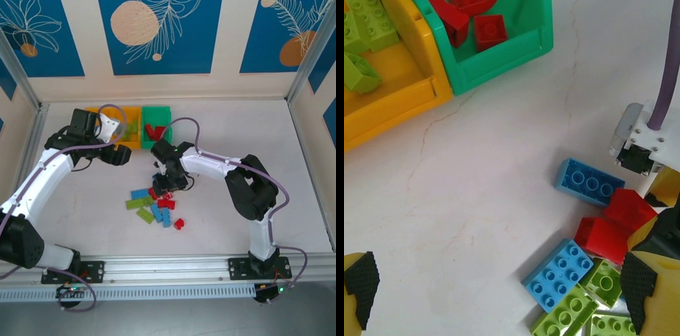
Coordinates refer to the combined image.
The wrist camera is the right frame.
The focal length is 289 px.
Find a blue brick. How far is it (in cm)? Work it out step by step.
Pixel: (565, 274)
Opposite edges: (534, 298), (582, 250)
Size in the image = √((582 - 534)² + (298 - 250)²) = 68 px
Real size ≈ 6.3 cm
Distance from the camera = focal length × real size / size in the image = 289 × 6.3 / 68 = 26.8 cm
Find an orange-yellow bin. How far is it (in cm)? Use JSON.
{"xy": [376, 109], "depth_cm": 25.0}
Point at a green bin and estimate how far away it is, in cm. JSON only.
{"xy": [500, 65], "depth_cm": 28.6}
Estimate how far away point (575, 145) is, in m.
0.317
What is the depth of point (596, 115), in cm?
32.8
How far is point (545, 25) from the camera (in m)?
0.285
